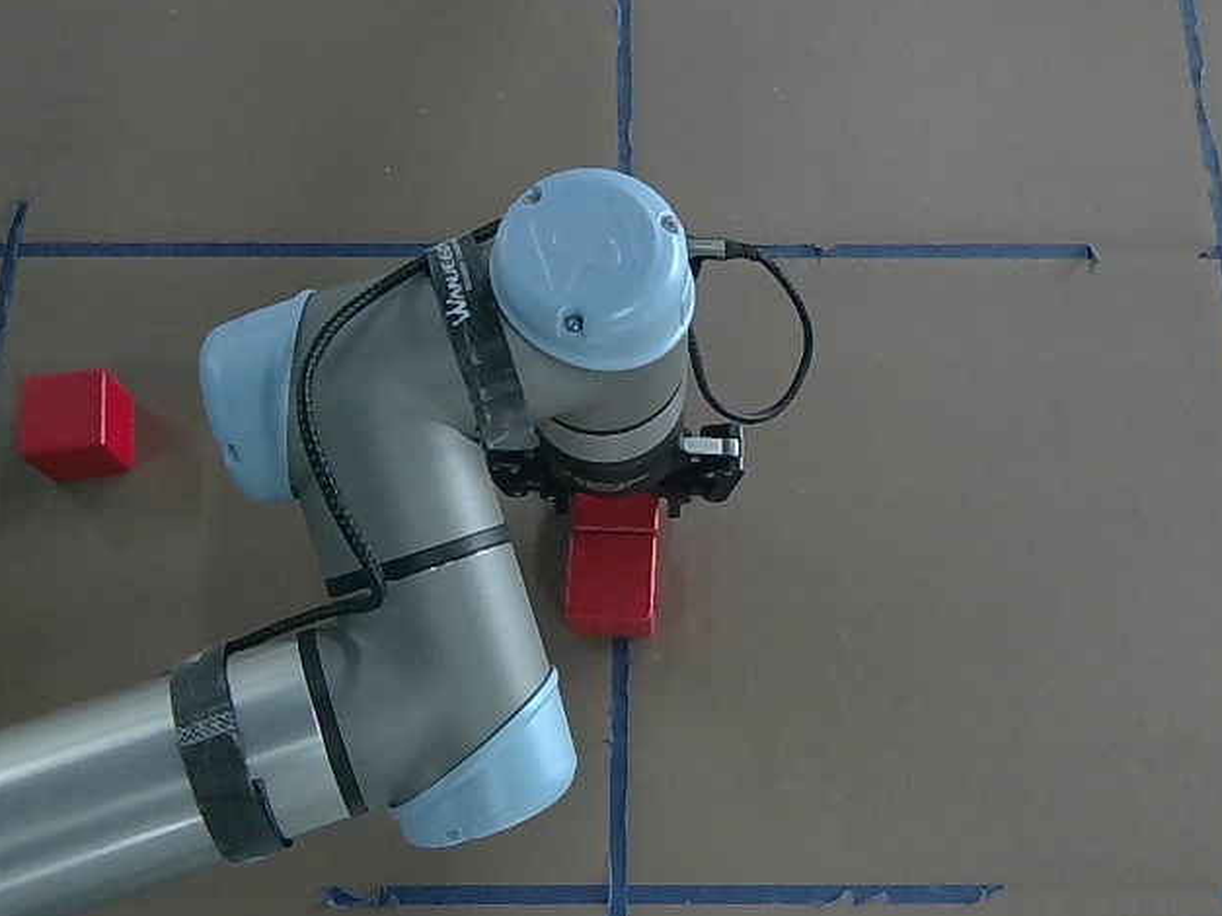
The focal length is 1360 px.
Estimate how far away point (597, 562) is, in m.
0.770
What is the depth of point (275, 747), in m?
0.499
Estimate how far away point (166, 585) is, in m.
0.818
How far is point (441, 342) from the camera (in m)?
0.521
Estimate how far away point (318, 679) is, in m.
0.509
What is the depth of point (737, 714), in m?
0.794
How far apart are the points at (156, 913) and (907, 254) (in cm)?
60.1
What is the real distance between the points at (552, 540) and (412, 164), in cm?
28.6
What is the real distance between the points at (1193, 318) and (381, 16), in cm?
59.4
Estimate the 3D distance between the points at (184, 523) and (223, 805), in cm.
36.7
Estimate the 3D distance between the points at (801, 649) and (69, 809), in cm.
43.4
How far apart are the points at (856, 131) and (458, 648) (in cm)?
54.5
